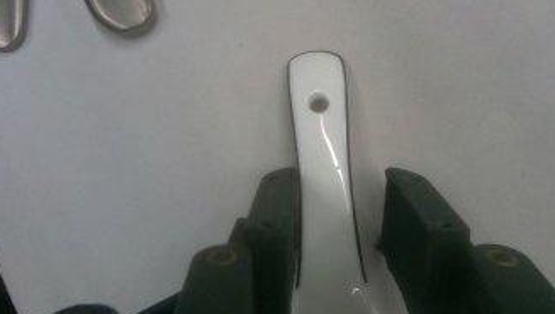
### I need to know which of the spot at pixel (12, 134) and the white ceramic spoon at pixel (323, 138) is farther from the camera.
The spot at pixel (12, 134).

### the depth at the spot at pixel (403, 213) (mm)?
Roughly 78 millimetres.

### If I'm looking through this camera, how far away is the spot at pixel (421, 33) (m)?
Roughly 0.118 metres.

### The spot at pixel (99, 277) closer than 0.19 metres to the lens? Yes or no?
Yes.

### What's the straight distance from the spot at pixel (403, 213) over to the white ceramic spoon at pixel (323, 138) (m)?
Roughly 0.026 metres.

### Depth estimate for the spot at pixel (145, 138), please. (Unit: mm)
Roughly 120 millimetres.

